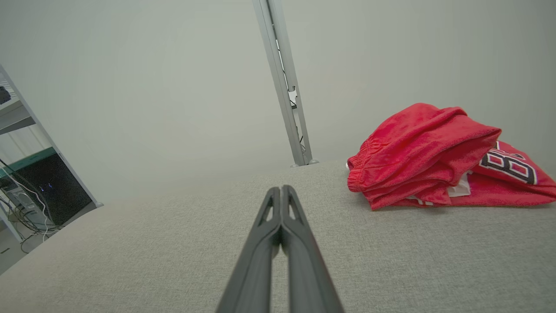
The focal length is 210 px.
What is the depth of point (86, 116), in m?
0.788
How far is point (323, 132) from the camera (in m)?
0.736
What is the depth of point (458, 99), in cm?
62.6
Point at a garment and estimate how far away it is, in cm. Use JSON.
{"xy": [428, 163], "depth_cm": 23.1}
